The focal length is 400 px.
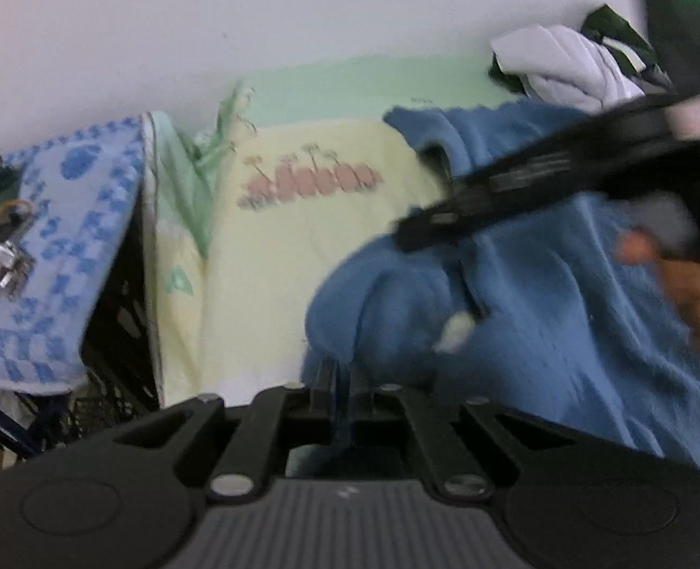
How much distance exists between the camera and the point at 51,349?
0.805ft

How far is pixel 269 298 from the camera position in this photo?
266 mm

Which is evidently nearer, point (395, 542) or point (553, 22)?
point (395, 542)

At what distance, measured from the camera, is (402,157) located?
393 mm

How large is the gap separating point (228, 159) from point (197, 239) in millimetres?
144

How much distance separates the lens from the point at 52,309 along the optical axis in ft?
0.880

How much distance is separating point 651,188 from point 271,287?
233 millimetres

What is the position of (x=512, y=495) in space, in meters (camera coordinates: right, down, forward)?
(0.027, 0.036, 0.057)

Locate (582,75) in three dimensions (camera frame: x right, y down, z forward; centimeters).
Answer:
(35.0, -31.0, 46.2)

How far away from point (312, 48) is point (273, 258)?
461 mm

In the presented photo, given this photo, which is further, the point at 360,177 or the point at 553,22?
the point at 553,22

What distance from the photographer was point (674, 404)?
19.1 centimetres

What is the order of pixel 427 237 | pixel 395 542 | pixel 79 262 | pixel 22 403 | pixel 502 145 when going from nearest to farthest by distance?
1. pixel 395 542
2. pixel 427 237
3. pixel 79 262
4. pixel 502 145
5. pixel 22 403

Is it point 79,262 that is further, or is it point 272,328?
point 79,262

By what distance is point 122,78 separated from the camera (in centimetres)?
52.0

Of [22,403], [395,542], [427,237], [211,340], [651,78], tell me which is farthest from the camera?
[22,403]

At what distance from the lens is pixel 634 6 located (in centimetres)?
52.9

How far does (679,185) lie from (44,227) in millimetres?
513

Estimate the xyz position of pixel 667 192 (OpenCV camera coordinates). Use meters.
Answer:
(0.116, -0.032, 0.108)

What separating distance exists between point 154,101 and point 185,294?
369 millimetres

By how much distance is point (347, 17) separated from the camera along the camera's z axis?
539mm

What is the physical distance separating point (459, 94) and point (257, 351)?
48.4 centimetres

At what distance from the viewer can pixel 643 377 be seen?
0.681 feet
